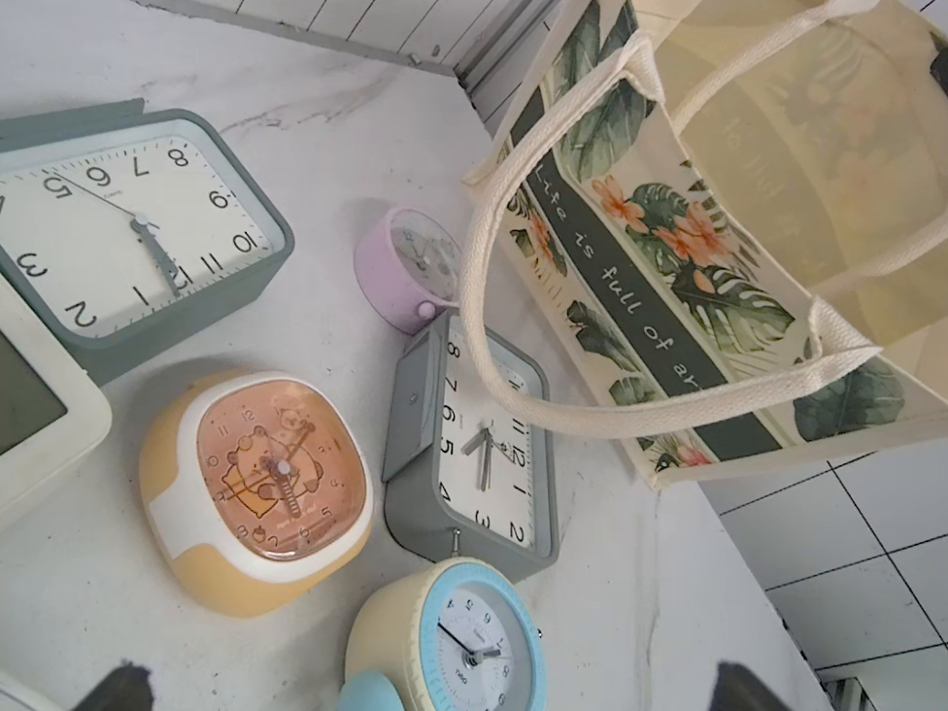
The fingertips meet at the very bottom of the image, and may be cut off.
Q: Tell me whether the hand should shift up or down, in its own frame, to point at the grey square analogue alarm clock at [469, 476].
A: In the gripper's frame, pointing straight at the grey square analogue alarm clock at [469, 476] requires the gripper to move down.
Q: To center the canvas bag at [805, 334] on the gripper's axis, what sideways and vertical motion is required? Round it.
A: In gripper coordinates, pointing the fingers straight at the canvas bag at [805, 334] calls for a shift of 19 cm to the right and 6 cm down.
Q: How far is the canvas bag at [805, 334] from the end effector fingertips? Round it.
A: The fingertips are 29 cm from the canvas bag at [805, 334].
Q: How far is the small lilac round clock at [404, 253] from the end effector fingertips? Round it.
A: The fingertips are 36 cm from the small lilac round clock at [404, 253].
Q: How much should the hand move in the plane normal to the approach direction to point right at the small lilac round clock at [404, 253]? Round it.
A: To line the gripper up with the small lilac round clock at [404, 253] in its own frame, it should move 1 cm to the left and 7 cm down.
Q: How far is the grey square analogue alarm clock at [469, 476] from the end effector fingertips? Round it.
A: The fingertips are 27 cm from the grey square analogue alarm clock at [469, 476].
